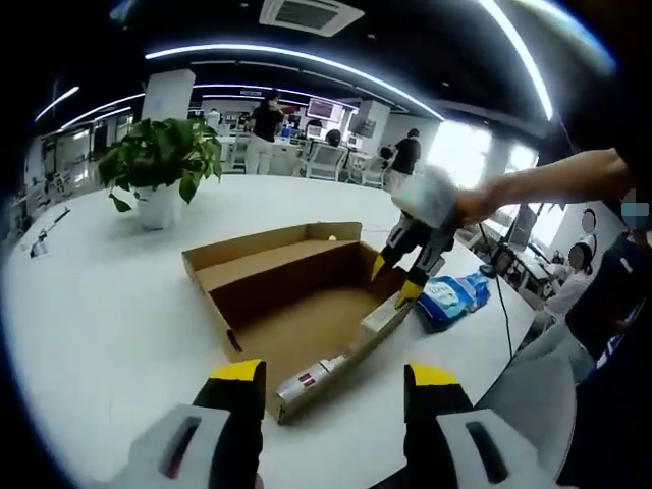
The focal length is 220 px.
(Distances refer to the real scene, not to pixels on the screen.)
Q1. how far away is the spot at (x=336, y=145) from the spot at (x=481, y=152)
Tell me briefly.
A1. Straight line: 3.3 m.

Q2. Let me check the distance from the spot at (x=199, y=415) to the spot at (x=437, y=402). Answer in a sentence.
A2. I'd say 0.1 m.

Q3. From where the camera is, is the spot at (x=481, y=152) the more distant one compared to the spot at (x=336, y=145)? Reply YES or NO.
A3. YES

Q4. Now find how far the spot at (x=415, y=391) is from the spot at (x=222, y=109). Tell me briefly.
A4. Somewhere around 7.0 m.

